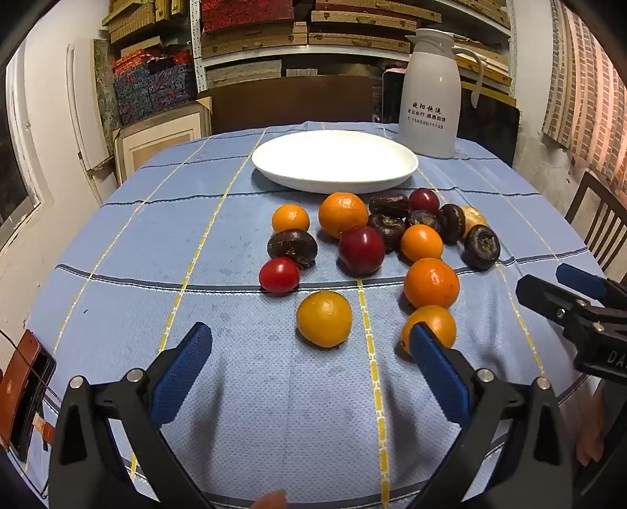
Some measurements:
How far off is the small red tomato at <279, 275> from whoever took this picture? [m] Digits only. -> 0.180
How far is the yellow-orange fruit at <323, 319> away from the small red tomato at <279, 275>? [m] Digits only. -> 0.055
checking depth order, the blue checked tablecloth at <235, 391> or the white thermos jug at <429, 90> nearer the camera? -> blue checked tablecloth
At what distance from the camera does the spot at pixel <377, 388> appear? [m] Digits only. -> 0.134
From where this photo was taken, how far away is the yellow-orange fruit at <323, 319>? [m] Digits only. -> 0.141
How much more distant from the viewpoint is the spot at pixel <209, 245> than the spot at pixel <249, 342>? [m] Digits only. -> 0.080
